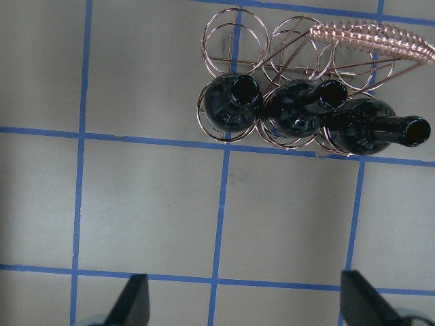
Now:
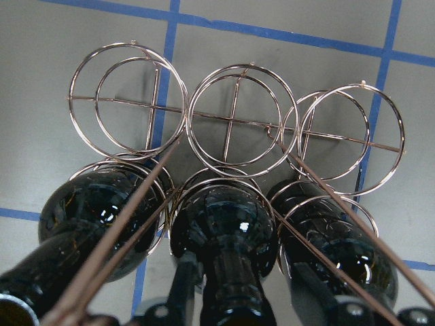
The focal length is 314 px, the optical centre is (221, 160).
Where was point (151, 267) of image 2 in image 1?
[231, 173]
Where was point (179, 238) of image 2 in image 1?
[278, 106]
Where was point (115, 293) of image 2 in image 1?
[207, 193]
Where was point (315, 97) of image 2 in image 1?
[335, 48]
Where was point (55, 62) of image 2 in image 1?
[165, 35]
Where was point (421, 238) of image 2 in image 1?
hidden
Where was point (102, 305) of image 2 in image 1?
[199, 203]
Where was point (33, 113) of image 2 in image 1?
[151, 70]
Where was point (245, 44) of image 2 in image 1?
[287, 16]
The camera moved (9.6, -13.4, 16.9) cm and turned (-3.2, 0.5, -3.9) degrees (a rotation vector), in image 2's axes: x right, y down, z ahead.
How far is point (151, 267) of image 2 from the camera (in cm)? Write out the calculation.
In image 1: (231, 173)
Lens distortion: small
With the camera's turn undone = (231, 173) rotated by (3.2, -0.5, 3.9) degrees = (228, 156)
Disparity in y = 156 - 267 = -111 px
Pixels from centre = 156 - 160 = -4 px
Depth = (focal length · move down - pixels from centre · move ahead) / disparity = (314 · (-13.4) - (-4) · 16.9) / (-111) = (-4207.6 - (-67.6)) / (-111) = -4140 / (-111) = 37.3 cm
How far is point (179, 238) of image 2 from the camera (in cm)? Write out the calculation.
In image 1: (278, 106)
Lens distortion: small
With the camera's turn undone = (278, 106) rotated by (3.2, -0.5, 3.9) degrees = (280, 92)
Disparity in y = 92 - 238 = -146 px
Pixels from centre = 92 - 160 = -68 px
Depth = (focal length · move down - pixels from centre · move ahead) / disparity = (314 · (-13.4) - (-68) · 16.9) / (-146) = (-4207.6 - (-1149.2)) / (-146) = -3058.4 / (-146) = 20.9 cm
